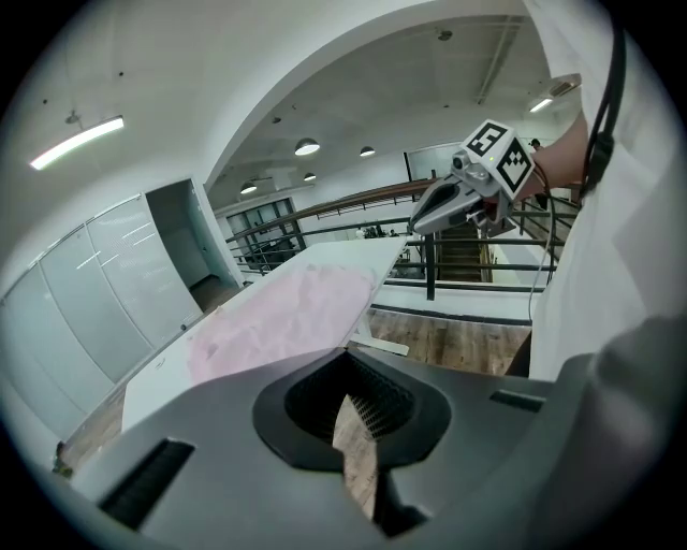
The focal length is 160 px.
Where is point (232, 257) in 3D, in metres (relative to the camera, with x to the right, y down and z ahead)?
(-2.218, -0.282, 2.829)

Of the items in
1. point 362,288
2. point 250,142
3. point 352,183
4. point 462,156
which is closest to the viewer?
point 462,156

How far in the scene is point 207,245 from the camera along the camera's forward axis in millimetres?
2903

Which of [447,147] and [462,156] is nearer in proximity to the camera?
[462,156]

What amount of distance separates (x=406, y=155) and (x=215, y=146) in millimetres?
6559

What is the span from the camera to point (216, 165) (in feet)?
6.127

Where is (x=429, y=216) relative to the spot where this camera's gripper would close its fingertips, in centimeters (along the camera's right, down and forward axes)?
(11.6, -13.2, 9.8)

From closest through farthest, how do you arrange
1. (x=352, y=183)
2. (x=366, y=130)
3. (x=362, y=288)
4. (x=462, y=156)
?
(x=462, y=156), (x=362, y=288), (x=366, y=130), (x=352, y=183)

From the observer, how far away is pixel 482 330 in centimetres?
84.6

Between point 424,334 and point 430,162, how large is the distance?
25.160 feet

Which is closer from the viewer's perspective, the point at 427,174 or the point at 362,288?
the point at 362,288

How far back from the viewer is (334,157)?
6.116m

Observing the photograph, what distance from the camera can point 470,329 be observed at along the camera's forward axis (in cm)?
88.6

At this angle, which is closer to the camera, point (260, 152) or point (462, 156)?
point (462, 156)

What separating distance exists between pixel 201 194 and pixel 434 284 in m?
3.798

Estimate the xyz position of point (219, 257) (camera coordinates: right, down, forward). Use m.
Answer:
(-2.554, -0.291, 2.824)

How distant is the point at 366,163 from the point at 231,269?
6.631m

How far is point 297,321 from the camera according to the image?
0.345 metres

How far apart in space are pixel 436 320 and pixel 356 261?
0.875 m

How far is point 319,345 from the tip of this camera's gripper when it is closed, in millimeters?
193

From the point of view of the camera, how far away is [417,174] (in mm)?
6175

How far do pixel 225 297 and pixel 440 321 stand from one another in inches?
140.13

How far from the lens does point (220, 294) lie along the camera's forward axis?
9.813 feet

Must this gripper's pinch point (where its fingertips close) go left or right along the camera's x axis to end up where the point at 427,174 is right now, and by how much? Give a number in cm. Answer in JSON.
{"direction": "right", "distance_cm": 370.4}

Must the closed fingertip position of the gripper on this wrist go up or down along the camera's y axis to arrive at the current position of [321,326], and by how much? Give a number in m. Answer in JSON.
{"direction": "down", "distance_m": 0.061}

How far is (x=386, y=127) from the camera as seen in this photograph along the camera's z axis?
14.490 feet

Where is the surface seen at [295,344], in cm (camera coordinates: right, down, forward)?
(-9.2, 14.2, 28.8)
